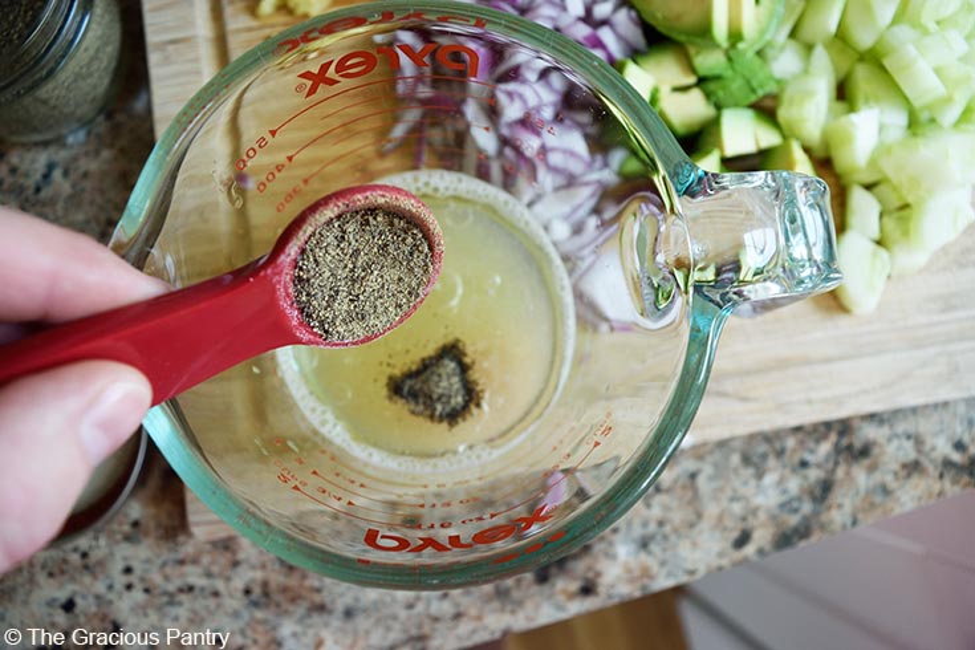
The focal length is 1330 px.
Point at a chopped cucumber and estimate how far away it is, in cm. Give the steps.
Pixel: (861, 272)
Edge pixels: (856, 231), (864, 312)
Span in pixels = √((864 − 856)² + (312 − 231)²) = 81 px
Real span ≈ 2.2 cm
Depth = focal length × real span ÷ span in pixels = 1330 × 2.2 ÷ 81 = 36.1 cm
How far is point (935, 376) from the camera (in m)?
0.37
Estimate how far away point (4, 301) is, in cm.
28.6
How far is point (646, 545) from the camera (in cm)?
36.4
